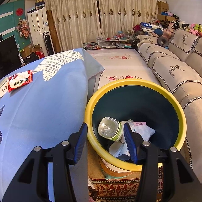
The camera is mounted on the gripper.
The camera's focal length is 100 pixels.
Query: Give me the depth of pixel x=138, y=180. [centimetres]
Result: About 51.8 cm
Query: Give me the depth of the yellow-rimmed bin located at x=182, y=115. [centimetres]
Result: About 16.1 cm
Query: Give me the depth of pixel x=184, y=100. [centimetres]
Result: About 53.1 cm
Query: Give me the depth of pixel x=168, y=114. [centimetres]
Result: About 20.9 cm
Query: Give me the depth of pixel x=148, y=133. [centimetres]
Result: About 27.4 cm
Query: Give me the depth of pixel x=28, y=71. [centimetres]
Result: About 25.4 cm
